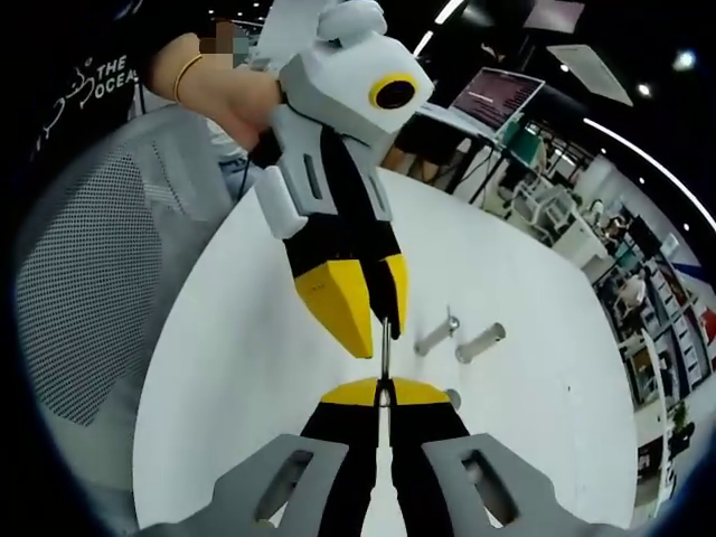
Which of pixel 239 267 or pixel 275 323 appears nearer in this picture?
pixel 275 323

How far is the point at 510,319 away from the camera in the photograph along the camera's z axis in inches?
13.14

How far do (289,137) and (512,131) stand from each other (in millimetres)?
1875

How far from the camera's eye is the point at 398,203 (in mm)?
427

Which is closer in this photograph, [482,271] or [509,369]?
[509,369]

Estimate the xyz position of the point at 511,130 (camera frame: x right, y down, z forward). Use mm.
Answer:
(1025, -1060, 1300)

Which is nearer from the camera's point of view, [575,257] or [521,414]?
[521,414]

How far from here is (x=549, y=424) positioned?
0.222 metres

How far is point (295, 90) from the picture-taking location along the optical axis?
83mm

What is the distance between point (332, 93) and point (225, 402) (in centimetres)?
22.0

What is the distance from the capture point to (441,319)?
0.283 metres

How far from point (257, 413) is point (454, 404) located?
153 mm

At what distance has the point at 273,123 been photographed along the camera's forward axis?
86mm

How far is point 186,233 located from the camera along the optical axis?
211 mm

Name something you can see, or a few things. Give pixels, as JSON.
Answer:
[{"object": "dark shirt", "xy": [95, 79]}, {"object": "thin steel cotter pin", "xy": [384, 357]}]

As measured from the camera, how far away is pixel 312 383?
0.184 metres

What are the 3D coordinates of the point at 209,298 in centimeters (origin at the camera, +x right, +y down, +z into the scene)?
(-16.1, 2.4, 19.2)

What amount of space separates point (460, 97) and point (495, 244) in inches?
22.67
